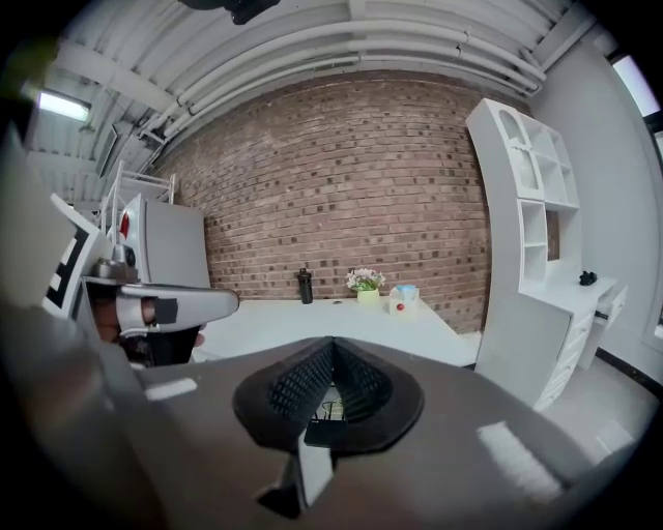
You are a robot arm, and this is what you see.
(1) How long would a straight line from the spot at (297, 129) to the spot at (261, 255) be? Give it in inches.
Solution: Roughly 36.7 inches
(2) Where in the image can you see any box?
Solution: (402, 299)
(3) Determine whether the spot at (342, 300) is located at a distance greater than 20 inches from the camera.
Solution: Yes
